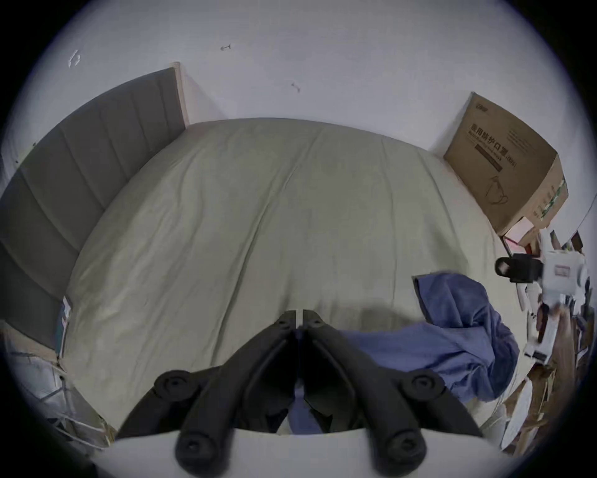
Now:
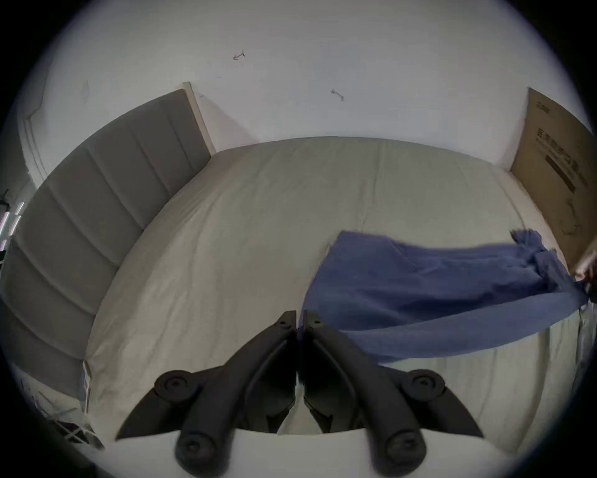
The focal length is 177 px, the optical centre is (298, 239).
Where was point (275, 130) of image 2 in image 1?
[242, 111]
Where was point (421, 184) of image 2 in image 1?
[344, 153]
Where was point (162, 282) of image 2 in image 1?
[153, 204]
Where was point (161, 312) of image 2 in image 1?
[152, 222]
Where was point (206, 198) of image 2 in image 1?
[186, 155]
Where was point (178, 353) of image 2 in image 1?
[166, 241]
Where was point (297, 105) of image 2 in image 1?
[263, 92]
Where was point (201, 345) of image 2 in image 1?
[185, 231]
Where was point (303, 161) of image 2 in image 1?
[261, 134]
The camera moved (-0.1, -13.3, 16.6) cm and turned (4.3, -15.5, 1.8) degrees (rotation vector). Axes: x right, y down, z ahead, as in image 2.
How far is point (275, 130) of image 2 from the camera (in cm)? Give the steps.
Same point in image 1: (242, 111)
Lens distortion: too large to triangulate
Estimated depth: about 63.0 cm
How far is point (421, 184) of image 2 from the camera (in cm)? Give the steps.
Same point in image 1: (344, 153)
Lens distortion: too large to triangulate
Estimated depth: about 34.2 cm
